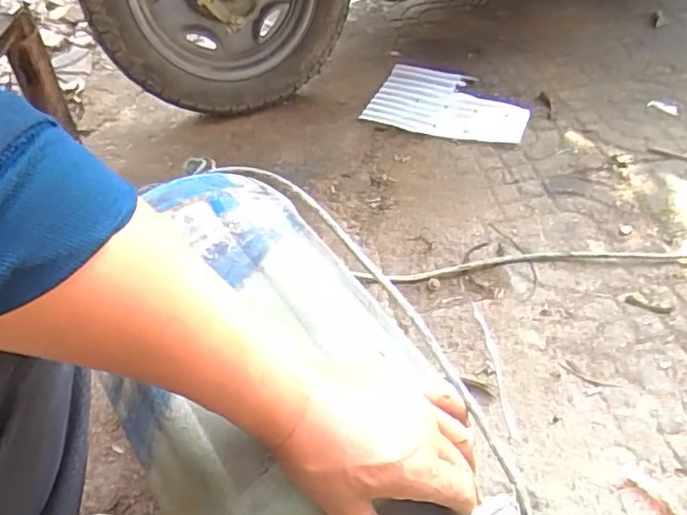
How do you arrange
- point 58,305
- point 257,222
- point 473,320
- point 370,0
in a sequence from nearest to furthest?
1. point 58,305
2. point 257,222
3. point 473,320
4. point 370,0

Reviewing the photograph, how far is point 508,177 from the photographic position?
0.959 m

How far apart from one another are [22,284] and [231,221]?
29.0 cm

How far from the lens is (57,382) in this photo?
1.162ft

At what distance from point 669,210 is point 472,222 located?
0.957 ft

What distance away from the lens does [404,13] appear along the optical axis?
1383 mm

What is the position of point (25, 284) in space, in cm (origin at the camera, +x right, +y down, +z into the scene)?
(-12.7, 1.1, 23.4)

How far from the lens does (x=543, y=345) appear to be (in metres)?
0.742

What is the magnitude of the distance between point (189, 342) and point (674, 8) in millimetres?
1502

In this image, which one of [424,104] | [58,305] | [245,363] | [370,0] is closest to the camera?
[58,305]

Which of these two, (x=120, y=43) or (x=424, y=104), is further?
(x=424, y=104)

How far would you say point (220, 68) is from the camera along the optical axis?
3.555 ft

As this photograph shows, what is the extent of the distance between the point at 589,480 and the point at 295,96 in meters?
0.839

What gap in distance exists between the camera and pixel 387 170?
1010 millimetres

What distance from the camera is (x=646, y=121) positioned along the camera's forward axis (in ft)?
3.383

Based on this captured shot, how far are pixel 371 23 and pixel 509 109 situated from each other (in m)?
0.478

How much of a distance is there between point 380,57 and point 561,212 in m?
0.574

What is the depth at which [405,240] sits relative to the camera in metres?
0.885

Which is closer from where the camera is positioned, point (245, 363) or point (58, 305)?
point (58, 305)

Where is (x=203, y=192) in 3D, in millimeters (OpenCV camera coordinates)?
(-130, -60, 541)

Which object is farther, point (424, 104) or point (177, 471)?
point (424, 104)

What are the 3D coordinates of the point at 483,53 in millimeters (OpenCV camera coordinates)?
(297, -432, 1237)

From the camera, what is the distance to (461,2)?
140.7 cm
